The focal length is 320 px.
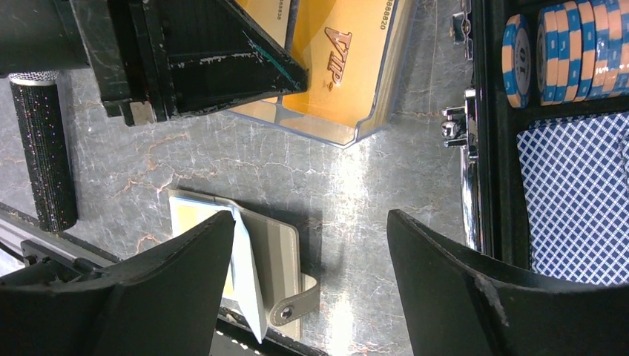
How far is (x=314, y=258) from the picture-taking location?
25.6 cm

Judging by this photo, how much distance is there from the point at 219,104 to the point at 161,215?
0.740ft

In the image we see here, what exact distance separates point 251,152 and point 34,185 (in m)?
0.313

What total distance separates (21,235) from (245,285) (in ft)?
1.722

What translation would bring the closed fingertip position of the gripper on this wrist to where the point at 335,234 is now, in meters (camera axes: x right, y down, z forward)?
(0.018, 0.025, 0.092)

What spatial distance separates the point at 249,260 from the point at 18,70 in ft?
0.542

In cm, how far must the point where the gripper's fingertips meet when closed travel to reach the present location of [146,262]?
7.8

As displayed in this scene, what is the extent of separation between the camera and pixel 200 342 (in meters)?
0.105

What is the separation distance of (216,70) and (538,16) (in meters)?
0.144

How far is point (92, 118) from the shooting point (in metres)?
0.357

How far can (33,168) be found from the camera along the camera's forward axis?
0.373m

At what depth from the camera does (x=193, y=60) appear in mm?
149

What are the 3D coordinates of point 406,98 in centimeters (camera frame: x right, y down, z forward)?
(5.7, -4.9, 19.4)

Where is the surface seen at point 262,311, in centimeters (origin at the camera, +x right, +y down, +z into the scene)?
(-3.9, 10.2, 24.7)

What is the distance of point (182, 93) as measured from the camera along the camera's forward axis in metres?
0.152

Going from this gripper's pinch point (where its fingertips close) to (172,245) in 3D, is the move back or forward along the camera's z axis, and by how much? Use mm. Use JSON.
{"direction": "back", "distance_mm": 51}

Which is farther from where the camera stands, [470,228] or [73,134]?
[73,134]

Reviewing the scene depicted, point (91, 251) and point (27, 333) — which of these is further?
point (91, 251)

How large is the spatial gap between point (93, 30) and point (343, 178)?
161 millimetres

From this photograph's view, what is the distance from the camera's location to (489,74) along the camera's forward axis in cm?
13.7

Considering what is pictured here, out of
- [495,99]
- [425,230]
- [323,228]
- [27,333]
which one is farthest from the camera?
[323,228]

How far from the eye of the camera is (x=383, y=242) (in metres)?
0.224

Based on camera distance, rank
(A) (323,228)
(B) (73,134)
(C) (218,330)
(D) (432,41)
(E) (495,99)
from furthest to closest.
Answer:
(B) (73,134)
(C) (218,330)
(A) (323,228)
(D) (432,41)
(E) (495,99)

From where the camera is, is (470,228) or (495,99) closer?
(495,99)

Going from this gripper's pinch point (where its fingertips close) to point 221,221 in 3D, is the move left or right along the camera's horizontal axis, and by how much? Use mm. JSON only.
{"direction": "left", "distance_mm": 35}

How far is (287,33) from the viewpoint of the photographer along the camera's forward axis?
0.196 metres

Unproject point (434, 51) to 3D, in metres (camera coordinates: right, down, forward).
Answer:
(0.069, -0.072, 0.180)
